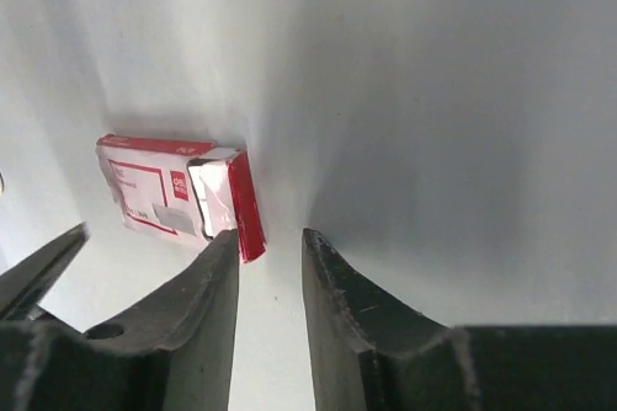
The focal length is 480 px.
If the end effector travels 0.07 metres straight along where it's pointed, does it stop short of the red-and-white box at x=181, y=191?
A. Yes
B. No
B. No

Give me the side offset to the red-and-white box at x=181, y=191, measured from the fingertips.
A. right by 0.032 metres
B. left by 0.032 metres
B. left by 0.032 metres

